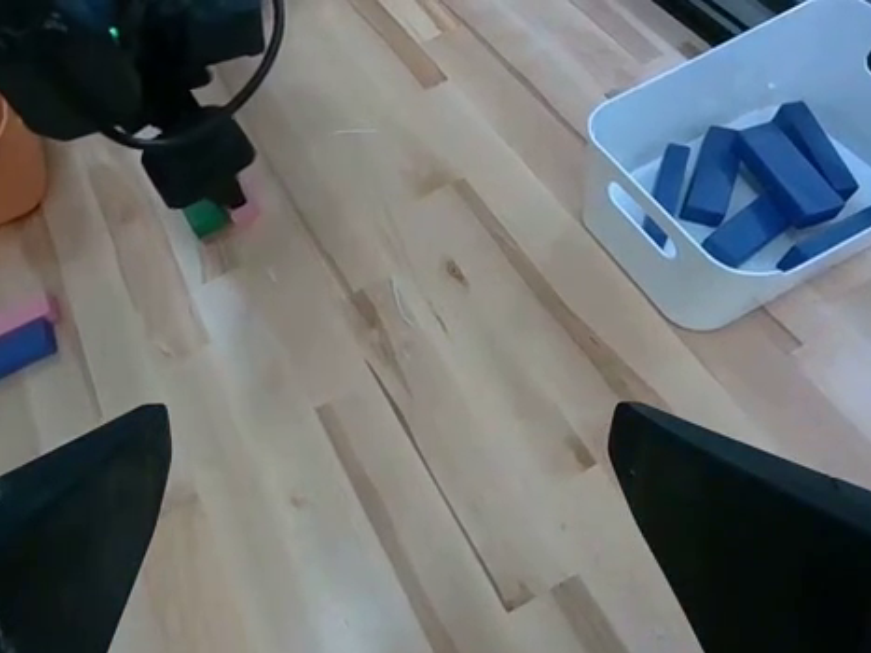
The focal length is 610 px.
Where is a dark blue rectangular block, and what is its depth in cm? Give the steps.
Pixel: (804, 196)
Opposite edges: (744, 128), (826, 220)
Span in pixels = √((826 - 744)² + (220 - 128)²) = 123 px
Actual span ≈ 8.0 cm
Distance from the camera = focal length · actual span / span in pixels = 610 · 8.0 / 123 = 39.7 cm
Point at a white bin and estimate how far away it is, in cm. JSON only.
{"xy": [795, 58], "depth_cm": 39.1}
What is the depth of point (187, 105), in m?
0.380
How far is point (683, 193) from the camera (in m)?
0.403
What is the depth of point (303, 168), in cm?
48.2
